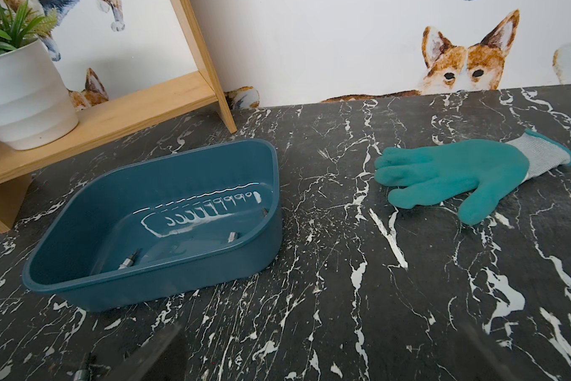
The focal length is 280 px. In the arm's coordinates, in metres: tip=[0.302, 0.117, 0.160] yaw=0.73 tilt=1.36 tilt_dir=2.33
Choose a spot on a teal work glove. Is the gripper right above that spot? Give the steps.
Teal work glove: at (454, 174)
Going straight down, the gripper lands: below the image
Error right in the image ≈ 0.137 m
Error up in the image ≈ 0.219 m
Image right, in the arm's axes = (cos(yaw), sin(yaw)) = (cos(0.73), sin(0.73)) = (0.745, 0.667)
Image up, in the arm's axes = (-sin(yaw), cos(yaw)) = (-0.667, 0.745)
Move = error right × image right + error up × image up = 0.137 × (0.745, 0.667) + 0.219 × (-0.667, 0.745) = (-0.044, 0.255) m
Goal = tip + move = (0.302, 0.117) + (-0.044, 0.255) = (0.258, 0.372) m
Distance to move = √((-0.044)² + 0.255²) = 0.259 m
Lined up (within 0.02 m)? 0.259 ≥ 0.02, so no
